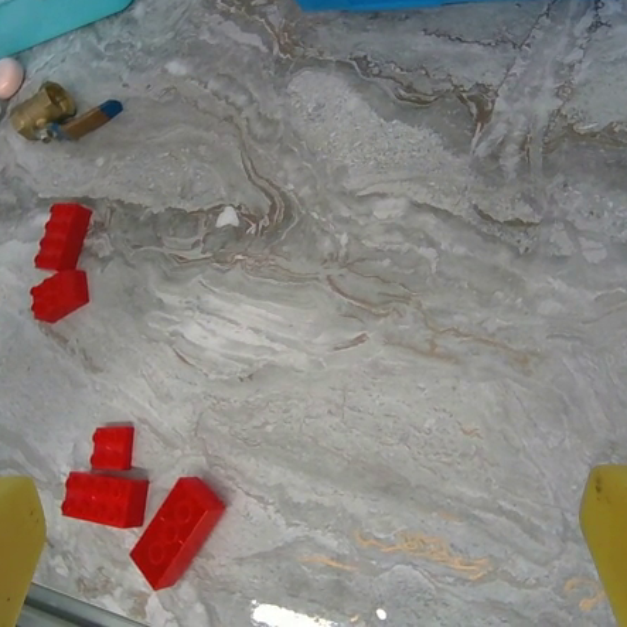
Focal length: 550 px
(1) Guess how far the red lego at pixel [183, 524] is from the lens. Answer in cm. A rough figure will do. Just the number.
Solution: 35
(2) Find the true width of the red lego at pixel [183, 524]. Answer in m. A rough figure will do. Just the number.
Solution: 0.04
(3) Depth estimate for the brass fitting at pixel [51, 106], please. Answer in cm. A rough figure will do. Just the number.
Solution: 54
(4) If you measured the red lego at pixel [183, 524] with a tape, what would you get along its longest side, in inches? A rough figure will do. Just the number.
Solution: 3
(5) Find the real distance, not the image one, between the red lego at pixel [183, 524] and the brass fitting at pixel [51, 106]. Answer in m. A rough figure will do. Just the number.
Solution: 0.42
